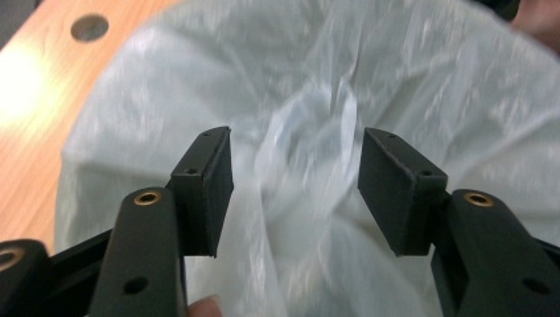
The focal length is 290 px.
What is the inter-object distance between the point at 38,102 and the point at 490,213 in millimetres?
444

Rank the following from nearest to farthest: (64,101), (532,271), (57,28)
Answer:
(532,271)
(64,101)
(57,28)

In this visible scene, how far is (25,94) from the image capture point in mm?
345

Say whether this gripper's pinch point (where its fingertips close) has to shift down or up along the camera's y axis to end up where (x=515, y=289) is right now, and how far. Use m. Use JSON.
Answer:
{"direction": "down", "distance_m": 0.027}

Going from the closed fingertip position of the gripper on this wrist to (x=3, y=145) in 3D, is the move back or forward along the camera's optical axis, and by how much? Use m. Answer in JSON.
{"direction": "forward", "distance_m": 0.213}

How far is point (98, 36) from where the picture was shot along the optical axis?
379 mm

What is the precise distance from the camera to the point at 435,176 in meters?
0.076

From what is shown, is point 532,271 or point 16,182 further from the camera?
point 16,182

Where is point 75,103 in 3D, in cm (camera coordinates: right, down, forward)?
(-24.6, -6.6, 34.2)

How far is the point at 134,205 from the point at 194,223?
1.7cm

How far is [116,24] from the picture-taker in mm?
387

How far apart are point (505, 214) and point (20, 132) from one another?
1.441 feet

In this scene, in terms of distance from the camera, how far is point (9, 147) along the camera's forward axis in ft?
1.052

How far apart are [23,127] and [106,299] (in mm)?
394

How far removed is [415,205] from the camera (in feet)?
0.257

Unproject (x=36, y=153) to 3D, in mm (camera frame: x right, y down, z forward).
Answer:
(-273, -5, 318)

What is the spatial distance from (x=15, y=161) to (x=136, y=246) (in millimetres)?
367

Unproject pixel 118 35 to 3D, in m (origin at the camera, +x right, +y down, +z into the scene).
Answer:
(-0.217, -0.166, 0.381)

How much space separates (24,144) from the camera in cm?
32.2

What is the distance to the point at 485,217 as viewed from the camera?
0.220 ft

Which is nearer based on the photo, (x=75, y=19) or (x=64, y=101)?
(x=64, y=101)

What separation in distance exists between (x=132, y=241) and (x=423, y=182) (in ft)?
0.236

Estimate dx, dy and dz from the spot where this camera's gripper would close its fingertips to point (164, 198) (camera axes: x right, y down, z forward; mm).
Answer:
(-35, 15, -34)

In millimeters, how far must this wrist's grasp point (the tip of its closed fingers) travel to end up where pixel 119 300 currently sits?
74

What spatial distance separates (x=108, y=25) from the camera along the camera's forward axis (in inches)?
15.21

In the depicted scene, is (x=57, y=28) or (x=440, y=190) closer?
(x=440, y=190)

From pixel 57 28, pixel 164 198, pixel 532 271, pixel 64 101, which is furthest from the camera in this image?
pixel 57 28
